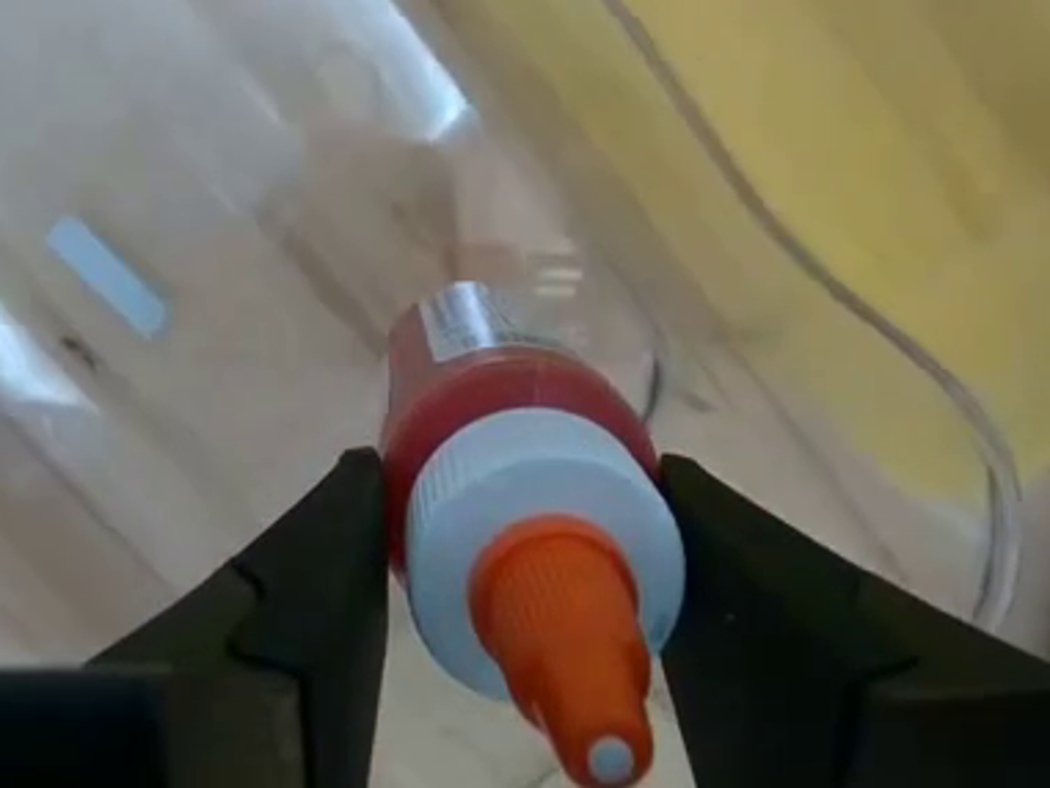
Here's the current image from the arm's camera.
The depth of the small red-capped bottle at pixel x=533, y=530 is 8.1 cm.
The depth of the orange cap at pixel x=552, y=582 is 7.6 cm.
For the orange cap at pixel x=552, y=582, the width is 1.2 cm.
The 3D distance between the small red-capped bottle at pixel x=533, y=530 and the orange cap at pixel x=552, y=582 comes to 0.7 cm.
